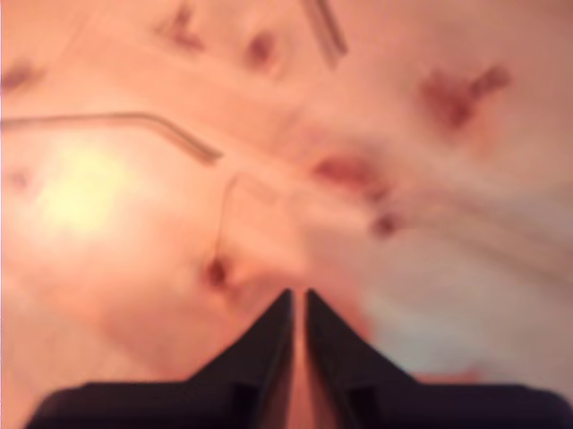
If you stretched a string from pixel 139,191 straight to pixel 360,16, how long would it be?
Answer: 19.5 cm
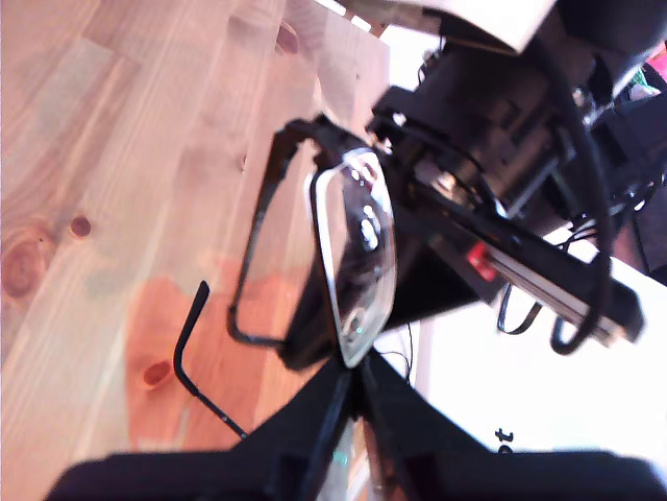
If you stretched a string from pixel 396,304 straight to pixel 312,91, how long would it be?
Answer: 32.1 cm
